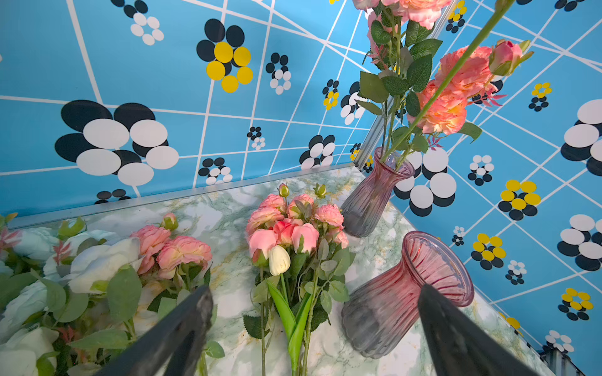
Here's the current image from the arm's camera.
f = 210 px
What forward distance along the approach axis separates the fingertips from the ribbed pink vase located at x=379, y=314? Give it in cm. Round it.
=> 14 cm
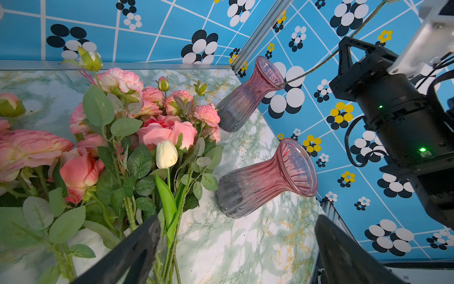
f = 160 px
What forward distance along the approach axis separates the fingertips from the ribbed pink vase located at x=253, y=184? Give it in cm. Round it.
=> 17 cm
